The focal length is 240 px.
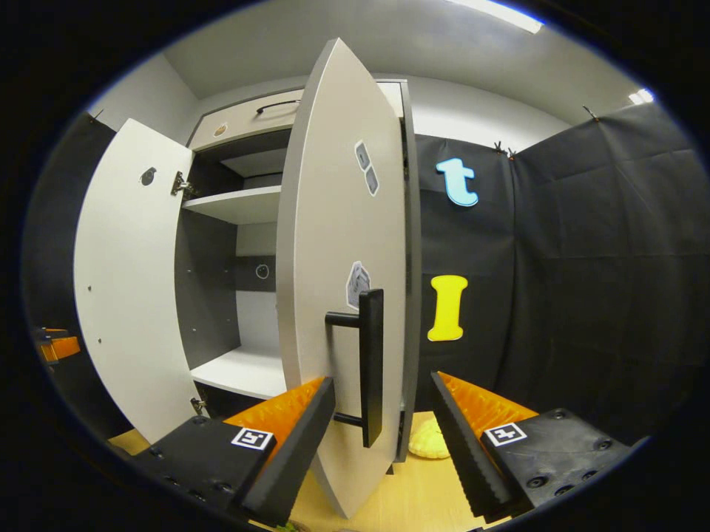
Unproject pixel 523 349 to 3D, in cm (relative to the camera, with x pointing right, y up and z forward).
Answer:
(73.1, -41.3, 77.8)

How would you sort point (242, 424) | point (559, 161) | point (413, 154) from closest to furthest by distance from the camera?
point (242, 424)
point (413, 154)
point (559, 161)

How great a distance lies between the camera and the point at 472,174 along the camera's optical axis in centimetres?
94.5

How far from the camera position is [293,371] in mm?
122

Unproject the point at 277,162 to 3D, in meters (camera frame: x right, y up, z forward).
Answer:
(-0.226, 0.333, 0.593)

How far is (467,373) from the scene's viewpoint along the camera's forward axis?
88.4 centimetres

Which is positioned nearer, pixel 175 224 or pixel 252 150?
pixel 175 224

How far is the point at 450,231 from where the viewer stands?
0.922 metres

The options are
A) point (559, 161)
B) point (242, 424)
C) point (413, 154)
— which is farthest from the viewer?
point (559, 161)

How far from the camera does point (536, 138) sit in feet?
3.491

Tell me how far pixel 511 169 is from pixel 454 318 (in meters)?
0.946

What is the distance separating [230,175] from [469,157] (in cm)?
106.9

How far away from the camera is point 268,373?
47.1 centimetres

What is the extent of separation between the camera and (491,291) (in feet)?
2.969

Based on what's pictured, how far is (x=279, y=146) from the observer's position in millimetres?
476

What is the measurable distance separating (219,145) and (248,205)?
189 mm

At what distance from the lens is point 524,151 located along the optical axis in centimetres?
87.2

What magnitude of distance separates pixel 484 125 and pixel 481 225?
86.0 cm

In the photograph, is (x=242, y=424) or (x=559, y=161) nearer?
(x=242, y=424)

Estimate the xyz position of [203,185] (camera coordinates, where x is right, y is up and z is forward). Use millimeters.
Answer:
(-391, 233, 478)

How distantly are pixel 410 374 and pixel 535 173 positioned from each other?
3.749ft

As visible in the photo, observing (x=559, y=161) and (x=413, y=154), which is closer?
(x=413, y=154)

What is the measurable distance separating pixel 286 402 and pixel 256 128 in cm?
52.8
